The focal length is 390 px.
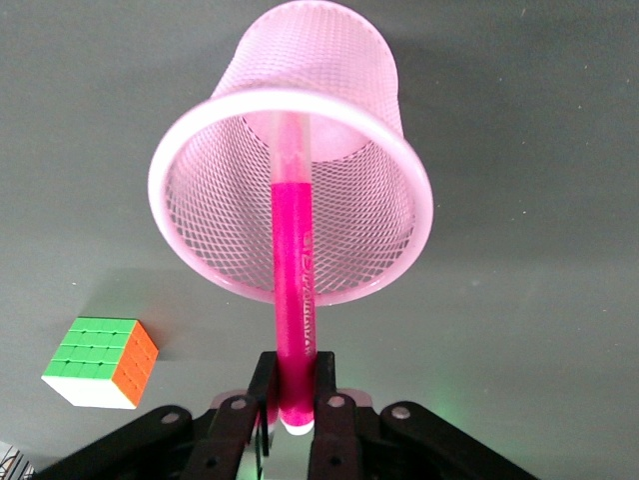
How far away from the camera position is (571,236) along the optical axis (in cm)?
24.9

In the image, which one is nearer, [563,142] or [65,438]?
[563,142]

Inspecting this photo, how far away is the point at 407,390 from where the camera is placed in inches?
16.76

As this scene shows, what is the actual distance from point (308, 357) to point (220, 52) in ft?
0.471

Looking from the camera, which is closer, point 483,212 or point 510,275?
point 483,212

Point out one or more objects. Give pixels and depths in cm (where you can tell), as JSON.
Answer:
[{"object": "pale pink mesh plastic cup", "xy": [339, 90]}, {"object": "magenta-pink felt-tip marker", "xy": [294, 300], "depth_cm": 13.8}]

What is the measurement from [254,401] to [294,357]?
26 millimetres

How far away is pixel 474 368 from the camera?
0.381 metres

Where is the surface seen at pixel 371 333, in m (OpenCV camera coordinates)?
(0.044, 0.080, 0.347)

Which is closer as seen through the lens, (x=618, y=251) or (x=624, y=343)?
(x=618, y=251)

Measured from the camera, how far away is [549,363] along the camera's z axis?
0.365 metres

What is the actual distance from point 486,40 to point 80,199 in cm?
25.4

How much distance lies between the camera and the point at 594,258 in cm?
26.2

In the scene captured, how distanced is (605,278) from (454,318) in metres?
0.110

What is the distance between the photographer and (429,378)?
40.1cm

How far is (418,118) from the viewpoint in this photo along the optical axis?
0.199m

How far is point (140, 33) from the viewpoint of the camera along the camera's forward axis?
0.579 ft

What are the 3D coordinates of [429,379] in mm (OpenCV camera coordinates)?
(112, 141, 403)
